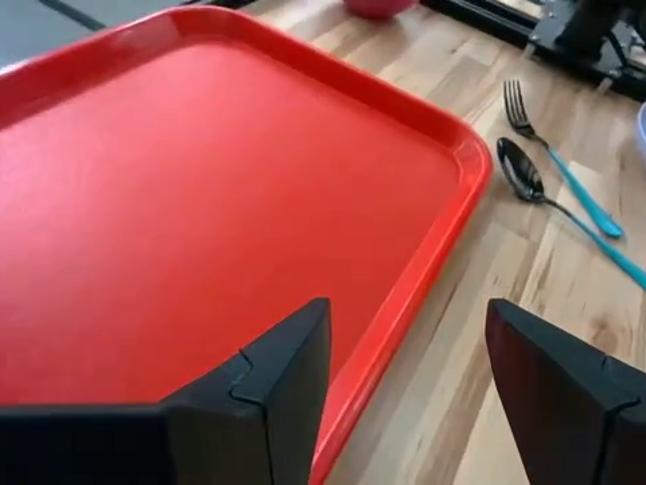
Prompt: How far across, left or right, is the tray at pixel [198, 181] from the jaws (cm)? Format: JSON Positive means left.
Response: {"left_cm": 14}

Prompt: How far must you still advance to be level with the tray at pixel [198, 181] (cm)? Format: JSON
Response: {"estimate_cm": 22}

